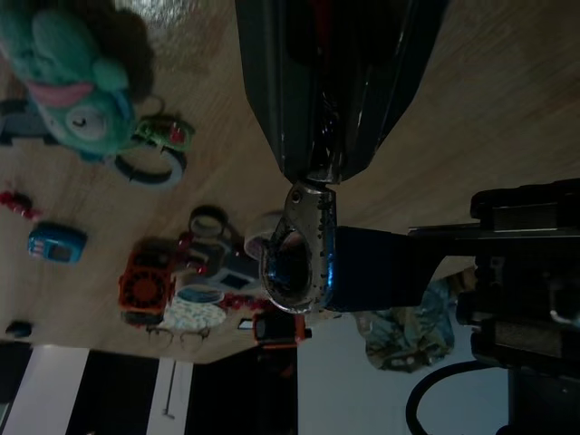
- Let me check the distance from the teal plush charm at pixel <72, 80> to the point at <100, 62>. [centimetres] A rough figure will do. Say it as you would aloud.
- two centimetres
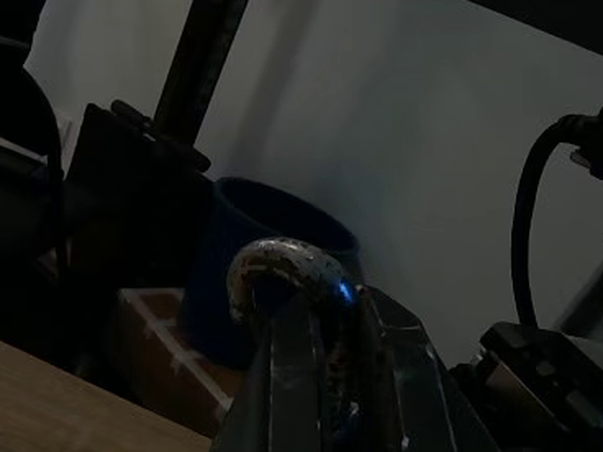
- Let me check the distance from the curved metal hook at pixel <290, 269> to the point at <320, 398>. [centimetres] A rough figure will do. Say it as you would aloud.
- three centimetres
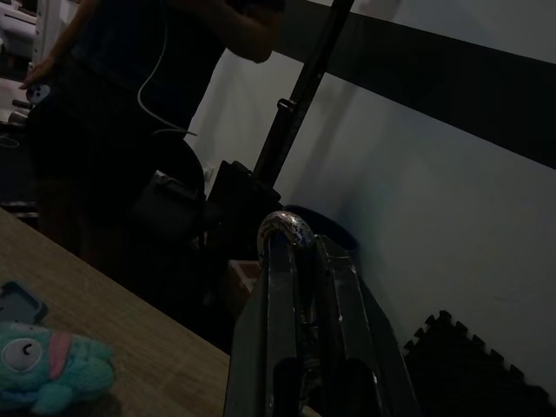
- Let me check the distance from the point at <271, 31> to the point at <38, 183>. [centimetres] A rough figure will do. Say it as you would aloud.
- seventy centimetres
